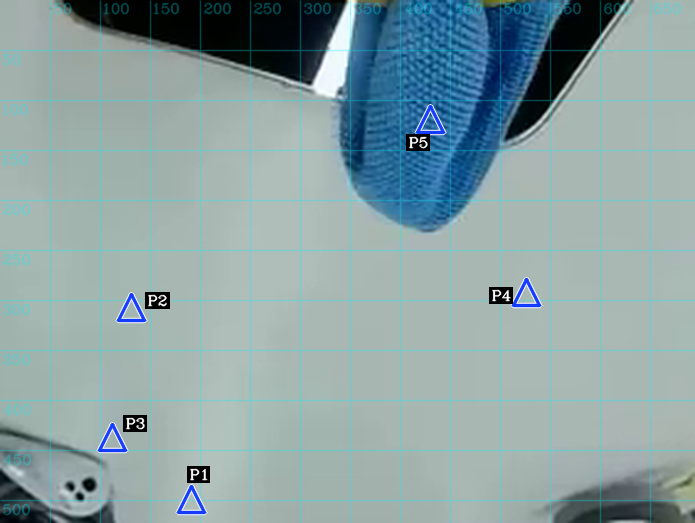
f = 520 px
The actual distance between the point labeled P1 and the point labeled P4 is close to 49.2 cm.
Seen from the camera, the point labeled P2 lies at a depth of 25.0 cm.
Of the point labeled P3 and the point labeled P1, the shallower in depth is the point labeled P3.
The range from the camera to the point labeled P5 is 11.4 cm.
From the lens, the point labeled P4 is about 22.8 cm away.
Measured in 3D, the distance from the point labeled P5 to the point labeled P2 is 19.6 cm.
